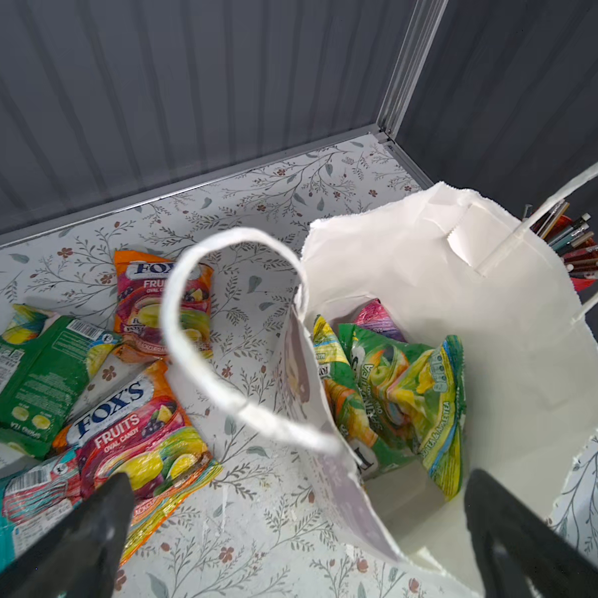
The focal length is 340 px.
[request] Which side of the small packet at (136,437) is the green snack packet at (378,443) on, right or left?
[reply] right
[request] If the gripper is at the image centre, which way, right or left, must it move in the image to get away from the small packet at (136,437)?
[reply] right
